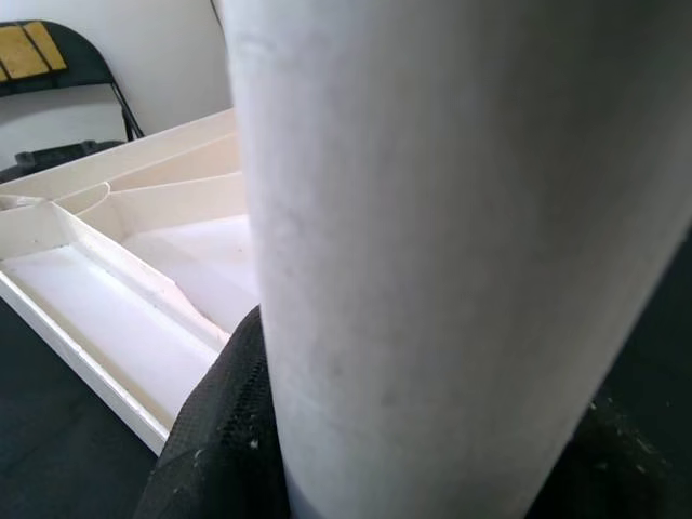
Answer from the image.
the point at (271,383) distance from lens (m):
0.062
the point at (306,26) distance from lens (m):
0.046
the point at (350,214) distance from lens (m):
0.050
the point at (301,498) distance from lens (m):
0.064
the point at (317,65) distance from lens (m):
0.047
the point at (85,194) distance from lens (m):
0.262
